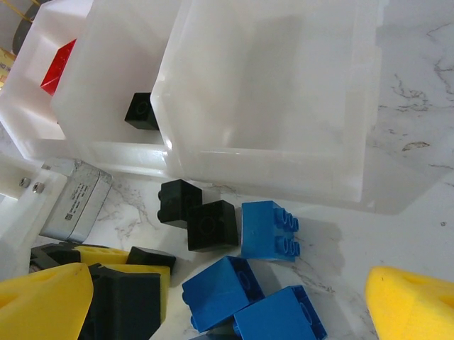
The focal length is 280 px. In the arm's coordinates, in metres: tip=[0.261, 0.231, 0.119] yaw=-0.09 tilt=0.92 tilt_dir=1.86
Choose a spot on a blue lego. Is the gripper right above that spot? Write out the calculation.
Blue lego: pixel (286, 315)
Spot straight below the gripper: (292, 284)
Gap right in the picture ≈ -0.004 m
Gap up in the picture ≈ -0.016 m
Picture right, in the arm's axes = (cos(yaw), sin(yaw)) = (cos(-0.09), sin(-0.09)) = (0.996, -0.090)
Picture up, in the arm's axes = (-sin(yaw), cos(yaw)) = (0.090, 0.996)
Move = gap right × picture right + gap up × picture up = -0.004 × (0.996, -0.090) + (-0.016) × (0.090, 0.996) = (-0.005, -0.016) m
Goal = tip + move = (0.261, 0.231) + (-0.005, -0.016) = (0.256, 0.215) m
Length of the move = √((-0.005)² + (-0.016)²) = 0.017 m
Lined up (within 0.02 m)? 0.017 < 0.02, so yes
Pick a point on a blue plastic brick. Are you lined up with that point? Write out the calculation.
Blue plastic brick: pixel (225, 287)
Spot straight below the gripper: (292, 284)
Gap right in the picture ≈ -0.039 m
Gap up in the picture ≈ -0.002 m
Picture right, in the arm's axes = (cos(yaw), sin(yaw)) = (cos(-0.09), sin(-0.09)) = (0.996, -0.090)
Picture up, in the arm's axes = (-sin(yaw), cos(yaw)) = (0.090, 0.996)
Move = gap right × picture right + gap up × picture up = -0.039 × (0.996, -0.090) + (-0.002) × (0.090, 0.996) = (-0.039, 0.002) m
Goal = tip + move = (0.261, 0.231) + (-0.039, 0.002) = (0.222, 0.233) m
Length of the move = √((-0.039)² + 0.002²) = 0.039 m
Lined up (within 0.02 m)? 0.039 ≥ 0.02, so no
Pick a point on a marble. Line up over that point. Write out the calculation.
Marble: pixel (401, 224)
Spot straight below the gripper: (292, 284)
Gap right in the picture ≈ 0.063 m
Gap up in the picture ≈ 0.033 m
Picture right, in the arm's axes = (cos(yaw), sin(yaw)) = (cos(-0.09), sin(-0.09)) = (0.996, -0.090)
Picture up, in the arm's axes = (-sin(yaw), cos(yaw)) = (0.090, 0.996)
Move = gap right × picture right + gap up × picture up = 0.063 × (0.996, -0.090) + 0.033 × (0.090, 0.996) = (0.066, 0.027) m
Goal = tip + move = (0.261, 0.231) + (0.066, 0.027) = (0.327, 0.258) m
Length of the move = √(0.066² + 0.027²) = 0.071 m
Lined up before the move (within 0.02 m)? 0.071 ≥ 0.02, so no
